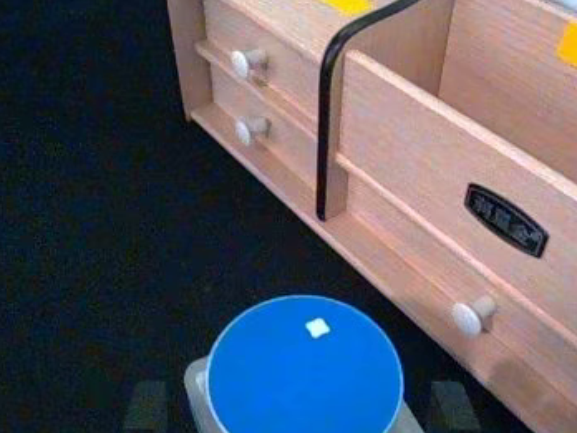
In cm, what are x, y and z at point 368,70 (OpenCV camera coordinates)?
(2.8, -5.0, 22.5)

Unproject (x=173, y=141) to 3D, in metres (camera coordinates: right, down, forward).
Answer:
(-0.061, -0.039, 0.341)

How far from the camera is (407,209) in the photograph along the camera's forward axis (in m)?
0.240

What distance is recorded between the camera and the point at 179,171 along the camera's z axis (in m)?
0.324

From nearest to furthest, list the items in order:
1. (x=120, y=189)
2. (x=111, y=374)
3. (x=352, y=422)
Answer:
(x=352, y=422)
(x=111, y=374)
(x=120, y=189)

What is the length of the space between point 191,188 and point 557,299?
0.178 m

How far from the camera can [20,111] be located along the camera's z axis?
1.177 ft

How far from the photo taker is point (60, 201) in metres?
0.309

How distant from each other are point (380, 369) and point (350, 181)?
112mm

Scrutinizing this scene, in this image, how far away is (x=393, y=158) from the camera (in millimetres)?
234

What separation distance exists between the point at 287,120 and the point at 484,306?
4.44 inches

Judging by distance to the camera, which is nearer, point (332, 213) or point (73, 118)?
point (332, 213)

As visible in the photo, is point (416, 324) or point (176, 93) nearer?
point (416, 324)

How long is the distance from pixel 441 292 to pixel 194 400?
4.20 inches

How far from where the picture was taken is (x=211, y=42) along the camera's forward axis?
316 millimetres

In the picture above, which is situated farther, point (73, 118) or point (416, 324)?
point (73, 118)

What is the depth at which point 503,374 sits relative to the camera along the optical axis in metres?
0.235

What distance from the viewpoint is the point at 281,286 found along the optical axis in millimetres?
273

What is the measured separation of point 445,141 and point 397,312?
8.5 cm

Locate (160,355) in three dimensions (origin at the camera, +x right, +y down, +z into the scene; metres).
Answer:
(-0.049, 0.053, 0.249)

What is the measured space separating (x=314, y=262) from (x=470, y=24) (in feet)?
0.379

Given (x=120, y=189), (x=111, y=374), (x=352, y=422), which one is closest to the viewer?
(x=352, y=422)

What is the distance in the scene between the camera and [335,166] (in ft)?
0.879
